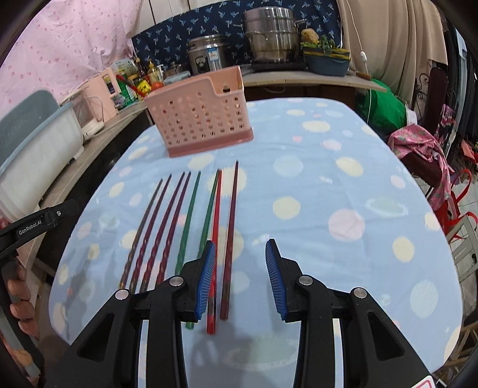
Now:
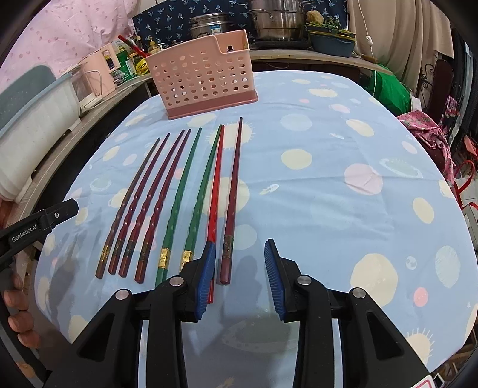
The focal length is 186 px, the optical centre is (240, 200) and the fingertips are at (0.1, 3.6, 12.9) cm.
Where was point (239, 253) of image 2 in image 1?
[235, 295]
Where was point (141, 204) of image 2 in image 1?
[150, 249]
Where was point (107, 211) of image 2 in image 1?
[119, 251]
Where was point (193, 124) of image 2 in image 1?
[193, 166]
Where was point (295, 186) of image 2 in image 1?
[284, 236]
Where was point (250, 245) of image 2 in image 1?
[244, 289]
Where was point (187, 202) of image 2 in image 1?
[190, 250]
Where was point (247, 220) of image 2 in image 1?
[241, 268]
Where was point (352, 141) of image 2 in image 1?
[340, 184]
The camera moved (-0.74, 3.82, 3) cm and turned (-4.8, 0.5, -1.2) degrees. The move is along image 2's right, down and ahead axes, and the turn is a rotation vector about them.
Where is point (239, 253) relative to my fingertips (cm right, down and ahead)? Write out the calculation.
Same point in image 1: (235, 295)
Lens distortion: too large to triangulate
Estimated depth ≈ 14.5 cm
Right of the camera = (x − centre x) × depth / focal length = (239 − 240) × 14.5 / 186 = -0.1 cm
Down from the camera = (y − centre y) × depth / focal length = (253 − 200) × 14.5 / 186 = 4.1 cm
Offset = (right, down, depth) − fingertips = (-0.1, 4.1, 14.5) − (0.1, 3.6, 12.9) = (-0.2, 0.5, 1.6) cm
Between the fingers? maybe
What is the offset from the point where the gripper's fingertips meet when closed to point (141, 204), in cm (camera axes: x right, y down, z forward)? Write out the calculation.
Same point in image 1: (150, 249)
Lens distortion: too large to triangulate
Estimated depth ≈ 19.7 cm
Right of the camera ≈ -11.6 cm
Down from the camera ≈ 0.5 cm
Offset = (right, down, depth) − fingertips = (-11.6, 0.5, 19.7) − (0.1, 3.6, 12.9) = (-11.7, -3.1, 6.8) cm
Between the fingers? no
